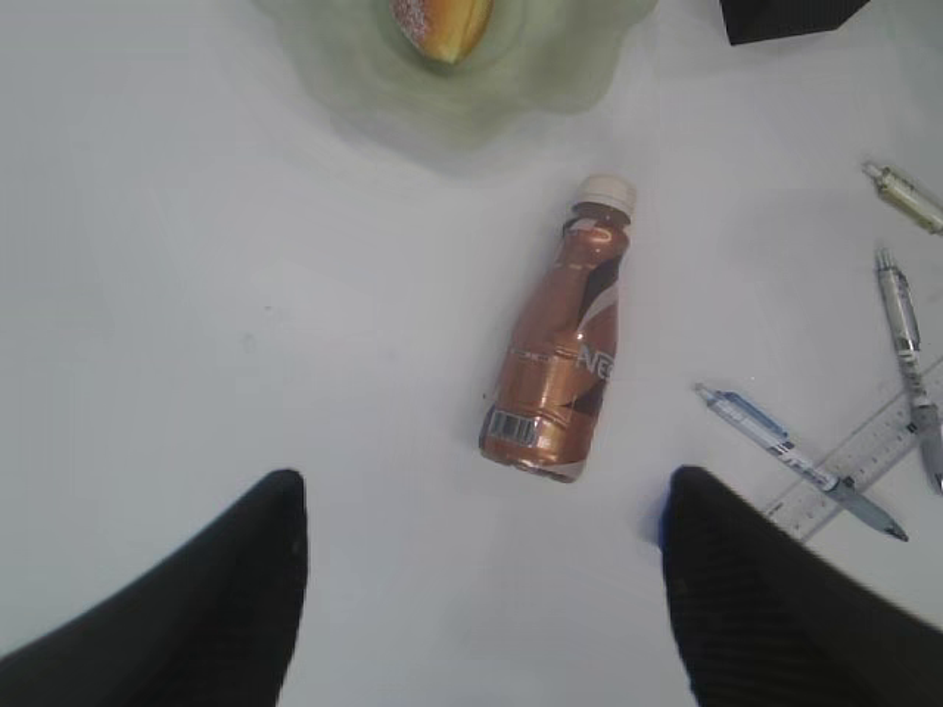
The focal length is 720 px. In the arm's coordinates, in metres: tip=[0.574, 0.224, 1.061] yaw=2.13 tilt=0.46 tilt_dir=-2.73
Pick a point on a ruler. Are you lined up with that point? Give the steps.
Ruler: at (873, 449)
Going straight down, the gripper lands at: (440, 431)
Offset right in the image ≈ 0.250 m
Offset up in the image ≈ -0.008 m
Image right, in the arm's axes = (cos(yaw), sin(yaw)) = (cos(2.13), sin(2.13)) = (-0.531, 0.848)
Image up, in the arm's axes = (-sin(yaw), cos(yaw)) = (-0.848, -0.531)
Move = offset right * image right + offset up * image up = 0.250 * (-0.531, 0.848) + (-0.008) * (-0.848, -0.531) = (-0.126, 0.216) m
Target = tip + move = (0.574, 0.224) + (-0.126, 0.216) = (0.448, 0.440) m
Distance to move = sqrt((-0.126)^2 + 0.216^2) = 0.250 m
Lined up (within 0.02 m)? 0.250 >= 0.02, so no
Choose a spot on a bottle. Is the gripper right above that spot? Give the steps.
Bottle: at (541, 419)
Going straight down, the gripper lands at: (440, 431)
Offset right in the image ≈ 0.049 m
Offset up in the image ≈ 0.010 m
Image right, in the arm's axes = (cos(yaw), sin(yaw)) = (cos(2.13), sin(2.13)) = (-0.531, 0.848)
Image up, in the arm's axes = (-sin(yaw), cos(yaw)) = (-0.848, -0.531)
Move = offset right * image right + offset up * image up = 0.049 * (-0.531, 0.848) + 0.010 * (-0.848, -0.531) = (-0.034, 0.036) m
Target = tip + move = (0.574, 0.224) + (-0.034, 0.036) = (0.540, 0.260) m
Distance to move = sqrt((-0.034)^2 + 0.036^2) = 0.050 m
Lined up (within 0.02 m)? 0.050 >= 0.02, so no
